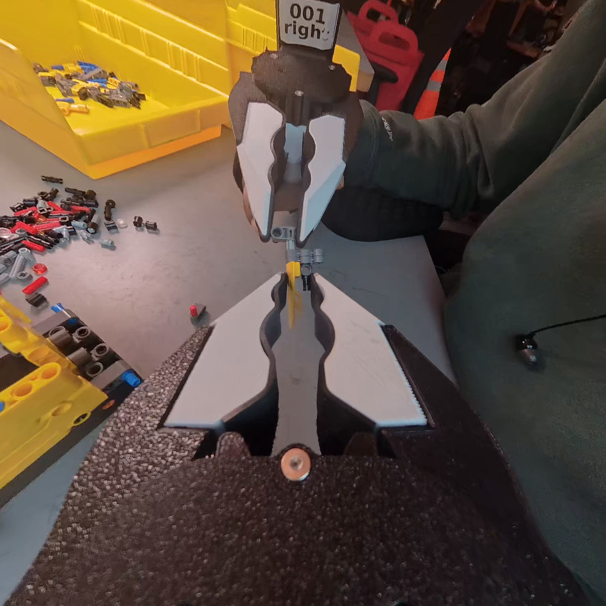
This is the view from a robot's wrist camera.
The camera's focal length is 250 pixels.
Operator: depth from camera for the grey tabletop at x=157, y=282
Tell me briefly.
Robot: Around 211 mm.
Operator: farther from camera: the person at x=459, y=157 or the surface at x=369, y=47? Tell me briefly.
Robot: The surface at x=369, y=47 is further.
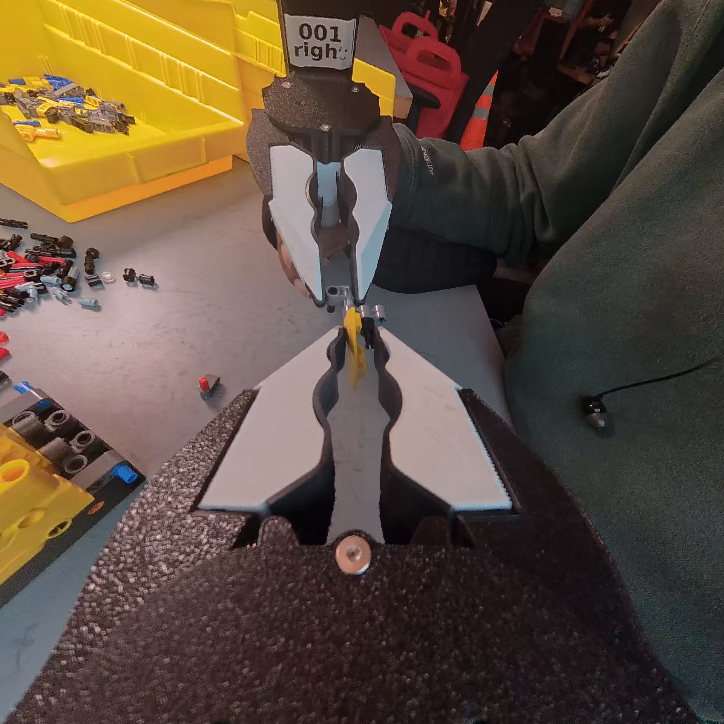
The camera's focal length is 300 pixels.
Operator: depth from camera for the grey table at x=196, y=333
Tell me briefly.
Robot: Around 218 mm.
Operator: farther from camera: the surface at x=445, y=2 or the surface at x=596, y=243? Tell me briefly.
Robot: The surface at x=445, y=2 is further.
